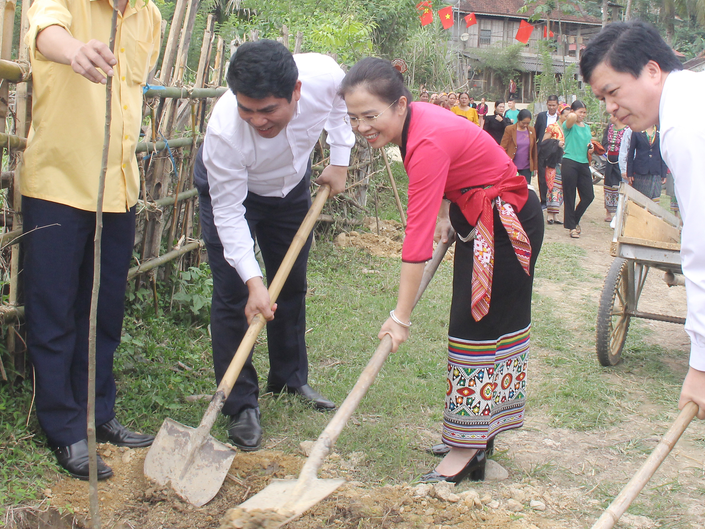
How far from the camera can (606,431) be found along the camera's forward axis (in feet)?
11.4

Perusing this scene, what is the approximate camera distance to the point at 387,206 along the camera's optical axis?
8.70 meters

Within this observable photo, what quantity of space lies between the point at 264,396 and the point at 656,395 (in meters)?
2.21

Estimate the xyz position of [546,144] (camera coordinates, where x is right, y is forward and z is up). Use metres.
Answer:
(2.60, 9.34, 1.61)

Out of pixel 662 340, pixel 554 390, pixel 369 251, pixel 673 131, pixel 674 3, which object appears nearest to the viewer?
pixel 673 131

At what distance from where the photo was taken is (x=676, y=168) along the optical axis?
1902 mm

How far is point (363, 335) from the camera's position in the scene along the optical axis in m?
4.57

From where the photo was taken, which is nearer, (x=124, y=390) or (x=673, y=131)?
(x=673, y=131)

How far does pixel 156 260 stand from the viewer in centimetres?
387

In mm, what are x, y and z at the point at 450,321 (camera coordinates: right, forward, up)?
(378, 2705, -218)

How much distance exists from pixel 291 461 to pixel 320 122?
1459mm

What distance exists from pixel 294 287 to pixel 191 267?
1282 mm

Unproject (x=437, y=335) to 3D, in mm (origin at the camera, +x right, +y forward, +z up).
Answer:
(566, 4687, -476)

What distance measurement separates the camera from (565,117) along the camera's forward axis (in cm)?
931

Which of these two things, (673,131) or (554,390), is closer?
(673,131)

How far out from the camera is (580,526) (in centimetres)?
256

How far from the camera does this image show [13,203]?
2622 mm

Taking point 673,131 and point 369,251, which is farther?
point 369,251

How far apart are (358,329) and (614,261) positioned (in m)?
1.68

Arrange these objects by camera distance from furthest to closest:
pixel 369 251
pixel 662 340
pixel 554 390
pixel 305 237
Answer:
pixel 369 251, pixel 662 340, pixel 554 390, pixel 305 237

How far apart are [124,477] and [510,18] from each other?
41781mm

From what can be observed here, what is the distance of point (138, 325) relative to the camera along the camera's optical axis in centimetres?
382

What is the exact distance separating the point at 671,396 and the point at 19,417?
3.32m
